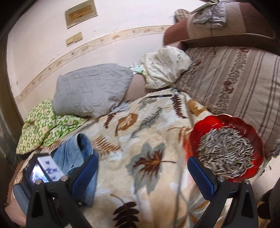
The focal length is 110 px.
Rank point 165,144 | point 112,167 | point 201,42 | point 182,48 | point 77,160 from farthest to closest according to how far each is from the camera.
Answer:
point 182,48 > point 201,42 > point 165,144 > point 112,167 > point 77,160

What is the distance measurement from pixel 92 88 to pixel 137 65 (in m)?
0.402

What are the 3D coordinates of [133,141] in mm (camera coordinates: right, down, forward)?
(-24, 48, 297)

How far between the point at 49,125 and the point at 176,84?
871 mm

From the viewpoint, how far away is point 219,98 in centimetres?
30.8

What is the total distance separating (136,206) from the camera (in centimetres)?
16.9

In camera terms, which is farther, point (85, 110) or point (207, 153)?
point (85, 110)

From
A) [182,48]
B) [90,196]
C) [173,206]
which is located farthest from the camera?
[182,48]

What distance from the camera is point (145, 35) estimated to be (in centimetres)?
77.1

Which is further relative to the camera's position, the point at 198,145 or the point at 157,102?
the point at 157,102

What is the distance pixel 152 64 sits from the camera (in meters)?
0.668

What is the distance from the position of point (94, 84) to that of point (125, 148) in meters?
0.469

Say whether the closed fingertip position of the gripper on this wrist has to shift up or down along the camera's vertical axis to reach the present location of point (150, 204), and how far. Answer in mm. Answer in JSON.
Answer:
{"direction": "down", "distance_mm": 118}

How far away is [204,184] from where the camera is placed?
6.6 centimetres

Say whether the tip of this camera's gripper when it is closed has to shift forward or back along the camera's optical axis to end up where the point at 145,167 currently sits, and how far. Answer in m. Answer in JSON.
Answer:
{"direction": "forward", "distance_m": 0.100}

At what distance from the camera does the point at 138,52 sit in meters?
0.846

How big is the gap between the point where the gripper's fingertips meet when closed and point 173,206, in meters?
0.134

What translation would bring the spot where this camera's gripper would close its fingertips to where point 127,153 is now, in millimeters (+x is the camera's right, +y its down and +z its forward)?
(-38, 42, 148)

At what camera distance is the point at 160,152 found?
0.286m

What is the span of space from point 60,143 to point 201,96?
2.479 ft

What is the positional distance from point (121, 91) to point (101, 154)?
0.417 metres

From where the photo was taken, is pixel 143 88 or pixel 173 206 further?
pixel 143 88

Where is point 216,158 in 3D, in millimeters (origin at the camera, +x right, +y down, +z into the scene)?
(168, 78, 189)

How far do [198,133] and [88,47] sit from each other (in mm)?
1059

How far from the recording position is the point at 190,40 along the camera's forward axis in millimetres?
502

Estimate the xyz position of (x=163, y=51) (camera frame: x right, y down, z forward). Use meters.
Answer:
(0.141, -0.475, 0.580)

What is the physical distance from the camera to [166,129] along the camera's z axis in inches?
12.78
